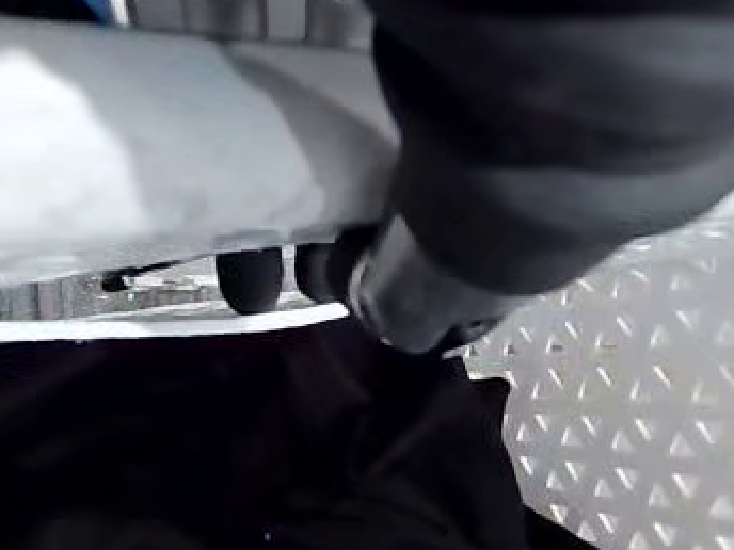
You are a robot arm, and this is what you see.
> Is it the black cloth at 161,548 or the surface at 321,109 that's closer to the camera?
The surface at 321,109
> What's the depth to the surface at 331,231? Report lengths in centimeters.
9.2 cm
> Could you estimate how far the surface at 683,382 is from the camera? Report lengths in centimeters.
20.0 cm
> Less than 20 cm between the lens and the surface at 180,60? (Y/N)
Y
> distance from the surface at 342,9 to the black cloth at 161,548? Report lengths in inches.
4.7 in
